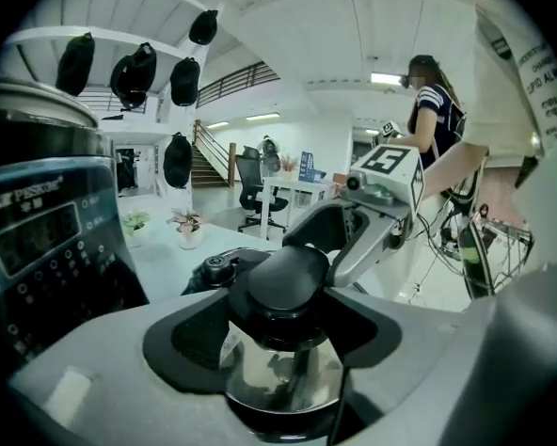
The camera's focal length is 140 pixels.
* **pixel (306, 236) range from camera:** 0.6 ft
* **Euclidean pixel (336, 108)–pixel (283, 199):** 11.1 ft
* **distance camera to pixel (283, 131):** 12.9 ft
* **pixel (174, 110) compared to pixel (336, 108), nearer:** pixel (174, 110)
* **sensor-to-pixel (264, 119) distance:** 13.2 ft
